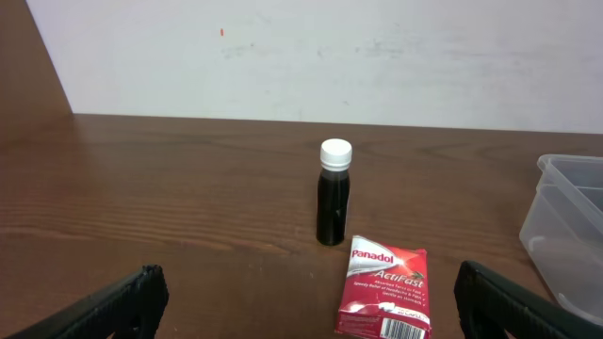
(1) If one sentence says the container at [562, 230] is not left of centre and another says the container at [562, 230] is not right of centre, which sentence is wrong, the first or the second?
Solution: The second
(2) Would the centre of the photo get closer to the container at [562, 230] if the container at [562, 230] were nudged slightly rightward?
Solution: No
